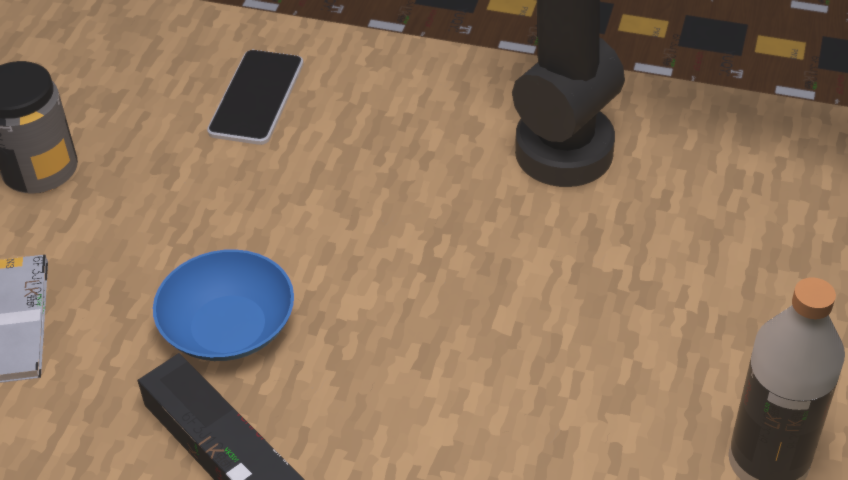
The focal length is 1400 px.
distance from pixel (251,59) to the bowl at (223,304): 0.4 meters.
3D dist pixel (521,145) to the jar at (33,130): 0.5 meters.
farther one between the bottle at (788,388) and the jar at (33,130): The jar.
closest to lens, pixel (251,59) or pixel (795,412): Pixel (795,412).
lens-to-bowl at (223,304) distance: 1.3 meters.
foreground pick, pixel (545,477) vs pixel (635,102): Pixel (545,477).
